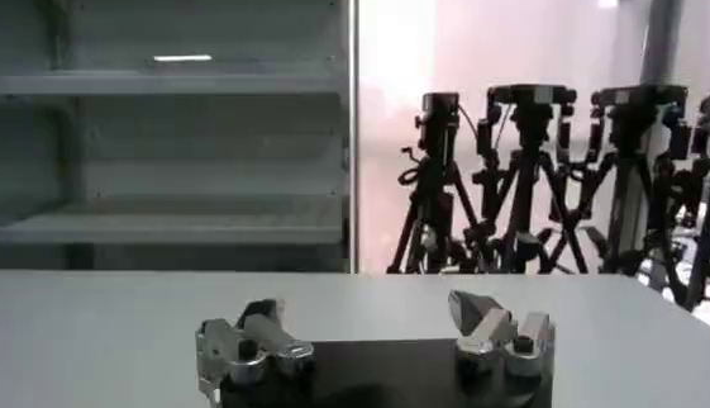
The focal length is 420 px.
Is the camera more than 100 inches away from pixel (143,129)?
no
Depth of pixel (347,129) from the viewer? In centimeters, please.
89.7 centimeters
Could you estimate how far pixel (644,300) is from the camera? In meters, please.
0.495 meters
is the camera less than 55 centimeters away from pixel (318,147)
no
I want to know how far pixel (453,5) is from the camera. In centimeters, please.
144.3 centimeters
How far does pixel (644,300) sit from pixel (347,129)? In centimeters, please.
61.0 centimeters
